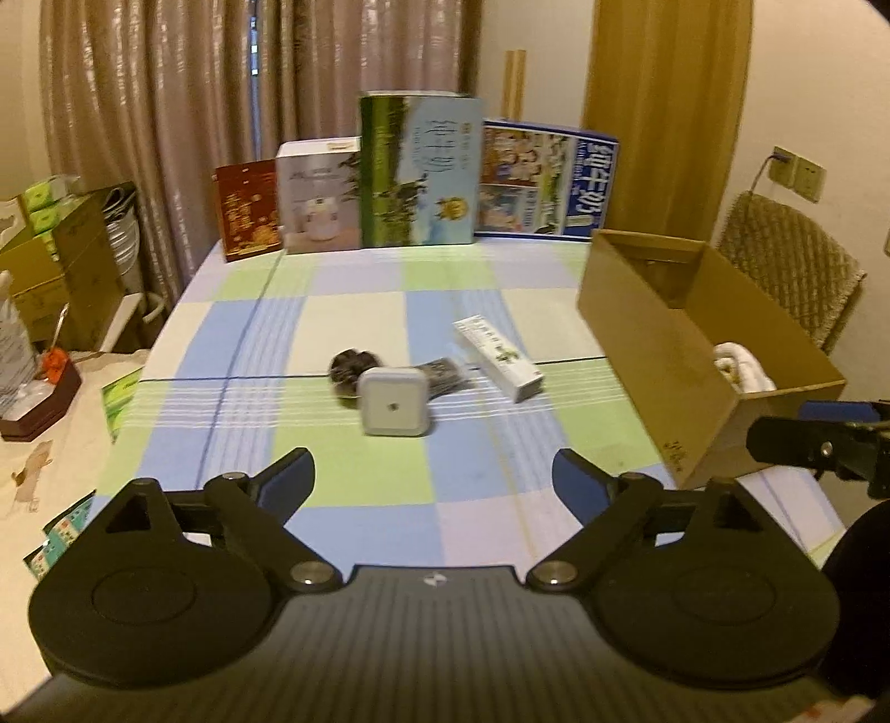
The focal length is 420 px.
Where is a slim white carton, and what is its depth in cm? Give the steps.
Position in the image: (497, 357)
Edge pixels: (482, 371), (511, 343)
Size in pixels = √((511 - 482)² + (371 - 343)²) = 40 px
True size ≈ 4.7 cm
Depth = focal length × true size / size in pixels = 420 × 4.7 / 40 = 49.4 cm
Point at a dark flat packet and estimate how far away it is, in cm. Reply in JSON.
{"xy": [443, 379], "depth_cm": 44.0}
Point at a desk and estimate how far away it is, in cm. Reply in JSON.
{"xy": [345, 328], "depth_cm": 52.9}
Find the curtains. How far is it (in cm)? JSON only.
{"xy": [234, 106], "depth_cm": 119.2}
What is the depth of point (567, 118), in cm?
79.7
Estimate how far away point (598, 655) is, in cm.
4.1
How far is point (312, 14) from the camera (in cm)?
104.6
